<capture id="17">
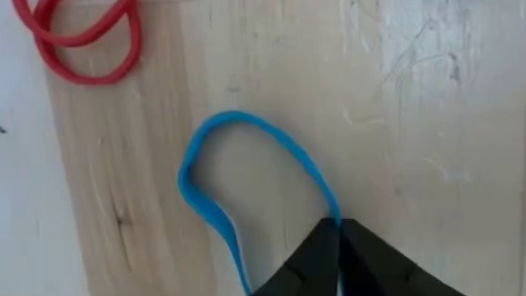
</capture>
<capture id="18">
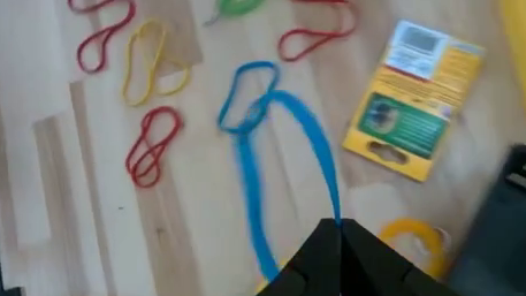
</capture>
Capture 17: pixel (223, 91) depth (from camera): 9 centimeters.
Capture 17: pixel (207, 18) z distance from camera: 9 centimeters.
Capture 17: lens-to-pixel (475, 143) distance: 9 centimeters.
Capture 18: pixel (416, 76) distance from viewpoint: 29 centimeters.
